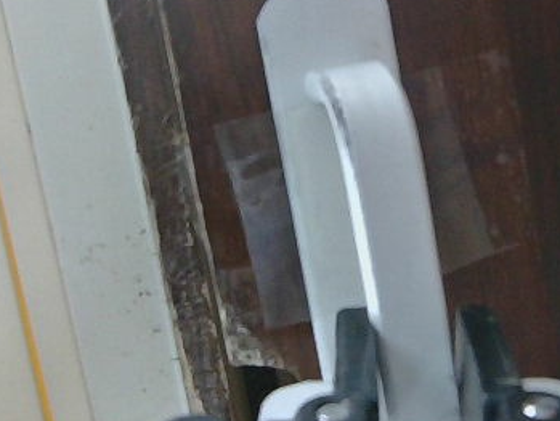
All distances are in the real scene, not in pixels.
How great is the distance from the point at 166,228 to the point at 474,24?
10.8cm

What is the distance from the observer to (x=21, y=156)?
0.220 meters

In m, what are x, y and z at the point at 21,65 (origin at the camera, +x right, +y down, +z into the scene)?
(-0.072, -0.041, 0.217)

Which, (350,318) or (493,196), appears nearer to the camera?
(350,318)

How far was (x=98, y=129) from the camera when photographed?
0.719 ft

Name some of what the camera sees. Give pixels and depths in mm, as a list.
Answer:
- white bar handle [376, 171]: 145 mm

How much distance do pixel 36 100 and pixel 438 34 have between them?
117 millimetres

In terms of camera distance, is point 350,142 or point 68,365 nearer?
point 350,142

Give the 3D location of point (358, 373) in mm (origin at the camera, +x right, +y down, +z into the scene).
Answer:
(13, 27, 125)

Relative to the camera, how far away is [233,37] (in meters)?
0.211

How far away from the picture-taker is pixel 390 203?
145 mm

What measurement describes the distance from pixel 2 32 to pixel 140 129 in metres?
0.047

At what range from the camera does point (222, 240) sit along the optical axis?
219 mm

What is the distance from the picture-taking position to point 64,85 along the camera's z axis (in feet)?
0.713

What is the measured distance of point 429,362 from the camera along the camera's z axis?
14.6 centimetres

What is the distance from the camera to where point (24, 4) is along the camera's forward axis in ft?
0.703

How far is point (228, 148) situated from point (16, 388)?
3.64 inches

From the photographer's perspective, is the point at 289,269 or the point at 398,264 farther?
the point at 289,269
